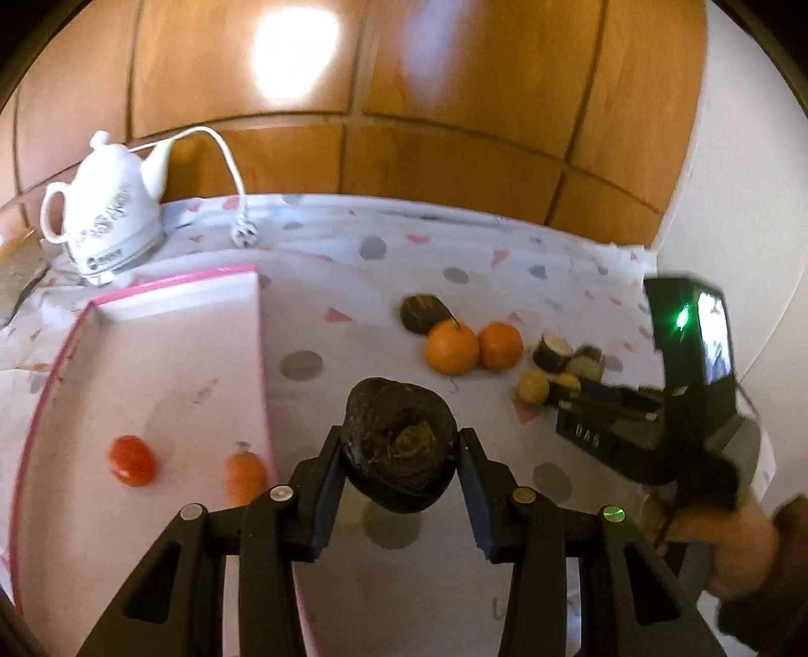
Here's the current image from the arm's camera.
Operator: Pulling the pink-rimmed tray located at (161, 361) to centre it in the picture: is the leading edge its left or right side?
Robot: right
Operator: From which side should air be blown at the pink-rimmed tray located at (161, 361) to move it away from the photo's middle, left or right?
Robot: right
